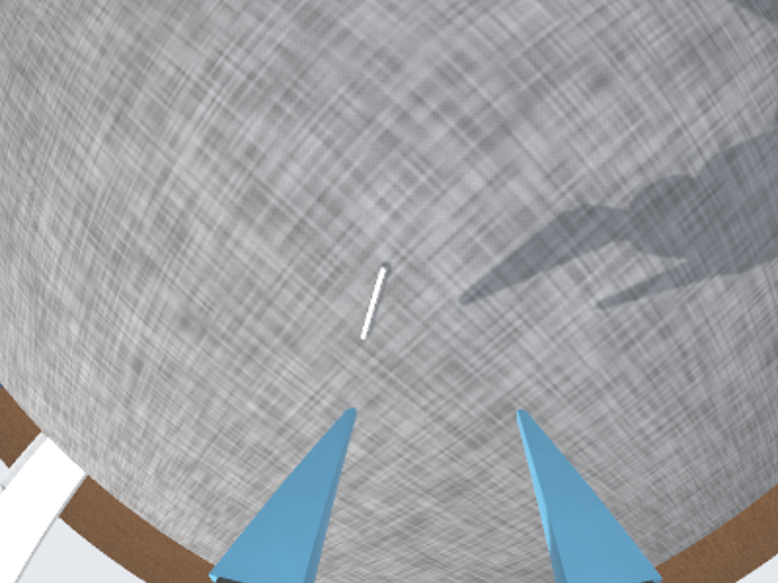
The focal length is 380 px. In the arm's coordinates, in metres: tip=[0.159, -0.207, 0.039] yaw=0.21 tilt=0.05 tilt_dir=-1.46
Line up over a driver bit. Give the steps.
Driver bit: at (373, 301)
Where the gripper would land: (437, 340)
Error right in the picture ~ -0.038 m
Error up in the picture ~ 0.028 m
Picture right, in the arm's axes = (cos(yaw), sin(yaw)) = (cos(0.21), sin(0.21)) = (0.978, 0.208)
Picture up, in the arm's axes = (-sin(yaw), cos(yaw)) = (-0.208, 0.978)
Move = error right * picture right + error up * picture up = -0.038 * (0.978, 0.208) + 0.028 * (-0.208, 0.978) = (-0.043, 0.019) m
Target = tip + move = (0.159, -0.207) + (-0.043, 0.019) = (0.116, -0.188) m
Length of the move = sqrt((-0.043)**2 + 0.019**2) = 0.047 m
Lined up before moving (within 0.02 m)? 0.047 >= 0.02, so no
